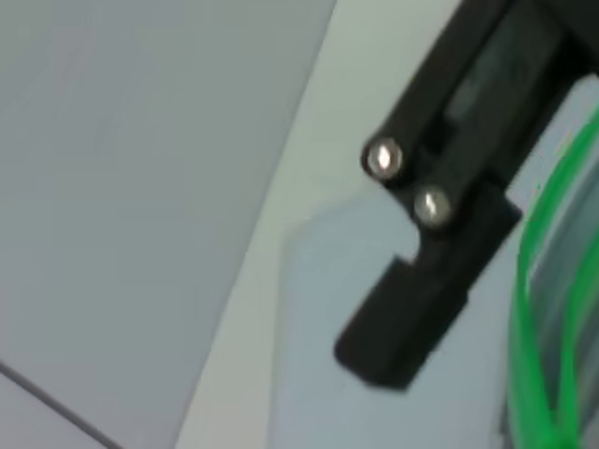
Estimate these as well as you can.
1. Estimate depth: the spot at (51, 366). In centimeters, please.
44.2
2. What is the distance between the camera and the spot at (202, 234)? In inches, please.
20.2
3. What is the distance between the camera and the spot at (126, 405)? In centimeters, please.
46.8
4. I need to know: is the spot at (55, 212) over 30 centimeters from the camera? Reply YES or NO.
YES
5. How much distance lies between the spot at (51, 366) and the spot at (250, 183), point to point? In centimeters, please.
13.8
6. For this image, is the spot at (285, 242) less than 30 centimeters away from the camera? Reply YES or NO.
NO
